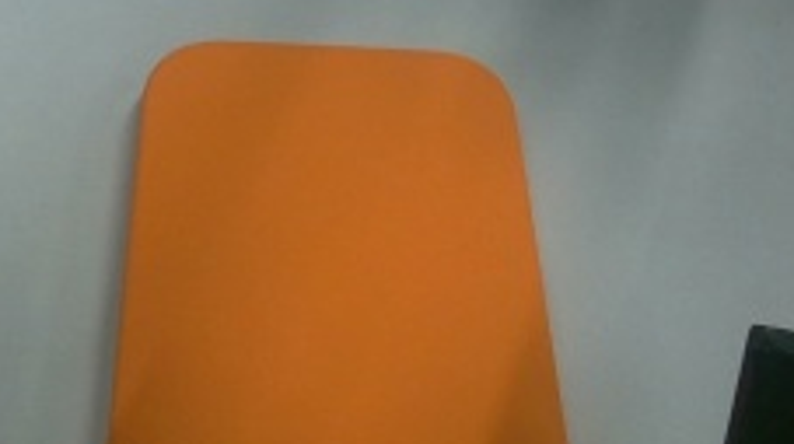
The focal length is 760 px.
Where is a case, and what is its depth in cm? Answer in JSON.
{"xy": [341, 368], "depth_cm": 12.6}
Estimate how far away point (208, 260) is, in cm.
13.3
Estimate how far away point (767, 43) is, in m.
0.182
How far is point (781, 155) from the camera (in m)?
0.168
